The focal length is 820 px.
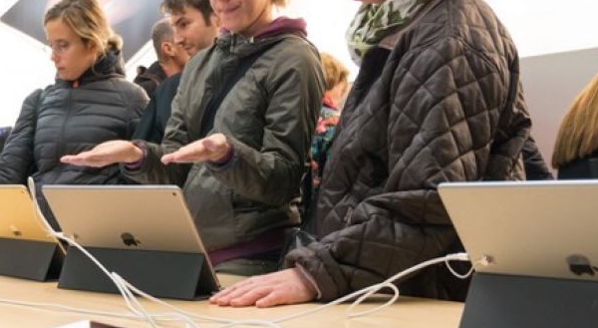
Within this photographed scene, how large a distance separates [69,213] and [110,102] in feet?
3.30

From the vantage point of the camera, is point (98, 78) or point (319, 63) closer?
point (319, 63)

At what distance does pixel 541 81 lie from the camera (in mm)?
2763

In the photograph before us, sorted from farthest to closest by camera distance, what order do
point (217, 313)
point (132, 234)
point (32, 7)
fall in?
point (32, 7)
point (132, 234)
point (217, 313)

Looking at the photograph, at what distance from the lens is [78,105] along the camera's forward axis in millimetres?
2216

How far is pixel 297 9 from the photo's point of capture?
3.33 m

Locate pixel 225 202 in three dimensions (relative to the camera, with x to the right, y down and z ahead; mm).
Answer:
(-141, 75, 1580)

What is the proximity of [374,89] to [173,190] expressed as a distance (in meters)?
0.35

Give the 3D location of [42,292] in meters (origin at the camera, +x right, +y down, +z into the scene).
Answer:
(-0.40, 0.20, 1.24)

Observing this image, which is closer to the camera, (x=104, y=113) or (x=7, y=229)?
(x=7, y=229)

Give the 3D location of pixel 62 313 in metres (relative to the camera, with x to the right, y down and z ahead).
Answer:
(-0.30, 0.19, 1.00)

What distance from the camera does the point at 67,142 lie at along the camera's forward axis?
2.18 metres

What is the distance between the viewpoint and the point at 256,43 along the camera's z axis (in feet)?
5.43

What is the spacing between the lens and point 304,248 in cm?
116

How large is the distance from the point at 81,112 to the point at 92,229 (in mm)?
1003

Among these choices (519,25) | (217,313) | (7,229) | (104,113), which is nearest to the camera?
(217,313)

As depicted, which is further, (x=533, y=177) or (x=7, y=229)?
(x=533, y=177)

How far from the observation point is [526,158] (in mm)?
2605

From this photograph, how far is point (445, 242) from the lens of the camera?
1143 millimetres

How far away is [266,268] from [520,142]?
1.87 feet

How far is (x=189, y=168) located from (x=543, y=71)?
1454 mm

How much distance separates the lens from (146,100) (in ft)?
7.62

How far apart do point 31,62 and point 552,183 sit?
201 inches
